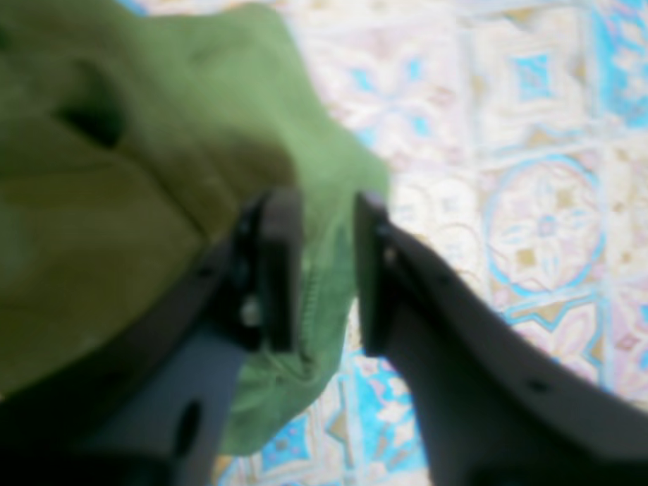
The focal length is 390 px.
(1) Give me the range from the camera to the point at column 292, row 436. Answer in a sentence.
Solution: The point at column 292, row 436 lies at roughly 8.8 inches from the camera.
(2) how much further is the point at column 522, row 250 than the point at column 160, row 356 from the cam
Answer in a sentence.
Solution: The depth offset of the point at column 522, row 250 relative to the point at column 160, row 356 is 7.1 inches.
(3) closest to cam between the point at column 331, row 107 and the point at column 570, row 258? Answer in a sentence.
Solution: In this photo, of the point at column 331, row 107 and the point at column 570, row 258, the one closer to the camera is the point at column 331, row 107.
(4) Relative to the camera, is the point at column 531, row 357 nearer than the point at column 556, row 13? (Y/N)
Solution: Y
